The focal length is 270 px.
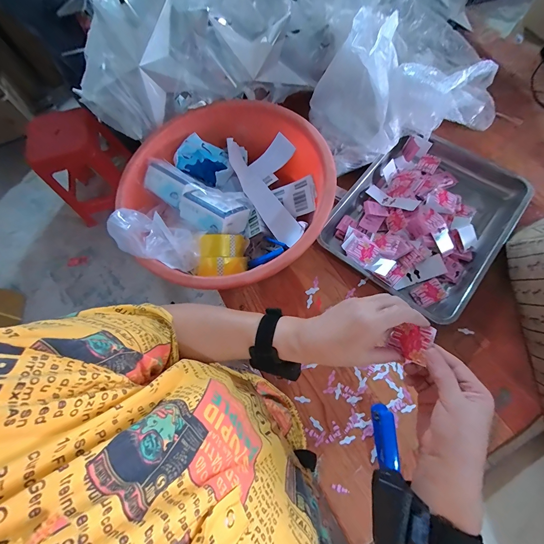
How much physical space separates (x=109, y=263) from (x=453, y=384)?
160.9cm

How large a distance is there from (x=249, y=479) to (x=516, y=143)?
3.305ft

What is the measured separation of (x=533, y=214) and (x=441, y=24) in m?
0.510

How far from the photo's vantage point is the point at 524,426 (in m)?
0.514

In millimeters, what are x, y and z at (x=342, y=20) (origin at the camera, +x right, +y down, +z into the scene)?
(149, -530, 580)

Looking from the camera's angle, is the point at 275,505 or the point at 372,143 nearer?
the point at 275,505

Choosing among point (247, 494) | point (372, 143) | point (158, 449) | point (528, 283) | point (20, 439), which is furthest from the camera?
point (372, 143)

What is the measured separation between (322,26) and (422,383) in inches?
28.68

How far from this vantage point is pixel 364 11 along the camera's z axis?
539mm

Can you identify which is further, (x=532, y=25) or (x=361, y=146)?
(x=532, y=25)

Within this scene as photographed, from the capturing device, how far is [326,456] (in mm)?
514

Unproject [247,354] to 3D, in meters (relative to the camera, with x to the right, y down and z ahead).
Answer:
(-0.033, 0.111, 0.368)

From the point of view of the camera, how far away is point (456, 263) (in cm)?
63.3

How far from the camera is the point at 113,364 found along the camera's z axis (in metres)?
0.216

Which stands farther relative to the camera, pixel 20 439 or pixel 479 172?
pixel 479 172

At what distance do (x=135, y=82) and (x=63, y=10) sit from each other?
66.8 cm

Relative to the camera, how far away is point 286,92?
720 millimetres

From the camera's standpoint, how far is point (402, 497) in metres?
0.255

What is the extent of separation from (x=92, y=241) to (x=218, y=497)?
1.649 meters

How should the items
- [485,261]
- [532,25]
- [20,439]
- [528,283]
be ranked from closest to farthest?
[20,439] < [528,283] < [485,261] < [532,25]

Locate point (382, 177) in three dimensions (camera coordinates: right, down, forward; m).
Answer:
(0.293, -0.250, 0.725)

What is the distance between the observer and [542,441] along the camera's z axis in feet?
1.663

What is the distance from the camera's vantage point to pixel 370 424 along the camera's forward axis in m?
0.527
